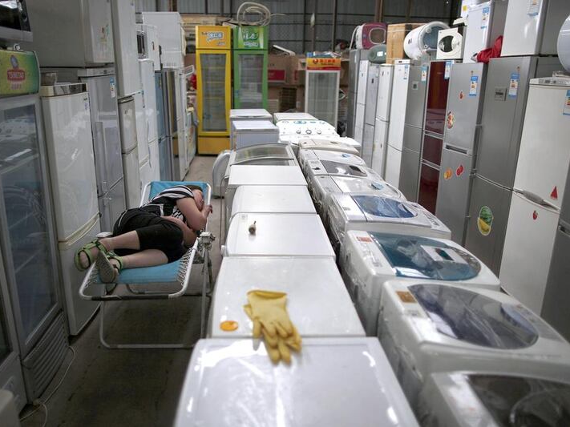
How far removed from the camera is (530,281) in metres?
3.32

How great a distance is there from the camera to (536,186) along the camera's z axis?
3237 mm

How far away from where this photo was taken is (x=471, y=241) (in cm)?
425

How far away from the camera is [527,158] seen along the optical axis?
11.0 ft

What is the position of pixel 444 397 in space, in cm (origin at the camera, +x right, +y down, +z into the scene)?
(43, 50, 125)

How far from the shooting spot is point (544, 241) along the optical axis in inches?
125

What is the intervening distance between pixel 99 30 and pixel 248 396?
3.10 m

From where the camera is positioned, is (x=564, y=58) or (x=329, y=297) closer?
(x=329, y=297)

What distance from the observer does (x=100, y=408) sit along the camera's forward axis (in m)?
2.45

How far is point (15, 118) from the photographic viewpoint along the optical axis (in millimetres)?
2447

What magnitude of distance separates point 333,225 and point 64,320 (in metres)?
1.78

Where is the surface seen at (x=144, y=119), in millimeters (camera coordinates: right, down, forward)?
(-1464, -979, 4874)

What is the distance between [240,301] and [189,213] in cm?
183

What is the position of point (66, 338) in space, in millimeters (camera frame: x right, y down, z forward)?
(-1359, 779, 2914)

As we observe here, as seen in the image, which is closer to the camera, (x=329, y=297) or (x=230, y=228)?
(x=329, y=297)

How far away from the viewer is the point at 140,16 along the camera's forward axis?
20.5 feet

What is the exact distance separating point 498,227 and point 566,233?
89cm

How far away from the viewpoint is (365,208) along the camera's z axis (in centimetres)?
255

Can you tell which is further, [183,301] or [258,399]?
[183,301]

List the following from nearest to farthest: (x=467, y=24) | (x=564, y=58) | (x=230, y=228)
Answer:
(x=230, y=228) < (x=564, y=58) < (x=467, y=24)

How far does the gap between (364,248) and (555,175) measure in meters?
1.77

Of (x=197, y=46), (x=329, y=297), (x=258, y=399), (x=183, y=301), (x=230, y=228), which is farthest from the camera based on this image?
(x=197, y=46)

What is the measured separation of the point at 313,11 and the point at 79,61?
479 inches
